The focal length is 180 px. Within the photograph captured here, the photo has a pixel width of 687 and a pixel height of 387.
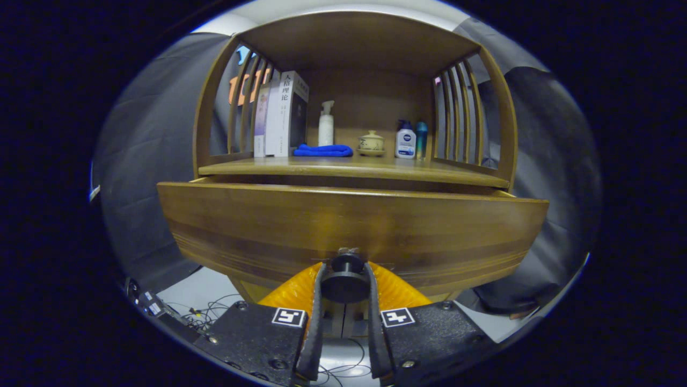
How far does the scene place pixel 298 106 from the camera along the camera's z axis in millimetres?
399

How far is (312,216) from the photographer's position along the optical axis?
0.445 ft

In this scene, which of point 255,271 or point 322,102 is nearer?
point 255,271

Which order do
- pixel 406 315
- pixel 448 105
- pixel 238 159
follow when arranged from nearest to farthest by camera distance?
pixel 406 315 → pixel 238 159 → pixel 448 105

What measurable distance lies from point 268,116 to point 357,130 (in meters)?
0.277

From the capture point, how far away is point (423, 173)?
20.8 cm

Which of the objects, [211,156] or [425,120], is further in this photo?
[425,120]

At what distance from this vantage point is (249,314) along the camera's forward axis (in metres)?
0.056

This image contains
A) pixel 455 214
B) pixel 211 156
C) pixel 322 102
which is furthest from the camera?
pixel 322 102

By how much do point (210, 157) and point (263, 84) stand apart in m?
0.279

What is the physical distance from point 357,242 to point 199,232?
0.181 meters

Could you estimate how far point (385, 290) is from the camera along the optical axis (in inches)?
3.85

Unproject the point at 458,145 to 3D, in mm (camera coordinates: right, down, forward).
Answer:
(284, -163, 368)

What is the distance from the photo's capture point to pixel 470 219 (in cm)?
13.4

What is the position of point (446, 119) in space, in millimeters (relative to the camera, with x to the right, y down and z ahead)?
(280, -265, 395)

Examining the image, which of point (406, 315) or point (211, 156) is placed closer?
point (406, 315)

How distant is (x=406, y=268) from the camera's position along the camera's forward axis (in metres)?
0.151

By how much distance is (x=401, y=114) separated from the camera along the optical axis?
0.488 m

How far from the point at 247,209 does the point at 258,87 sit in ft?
1.401

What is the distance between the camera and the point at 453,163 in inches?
15.47

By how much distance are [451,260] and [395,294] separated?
0.317 feet

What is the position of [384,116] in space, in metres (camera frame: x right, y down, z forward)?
(0.116, -0.308, 0.494)

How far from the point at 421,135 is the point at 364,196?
481 mm
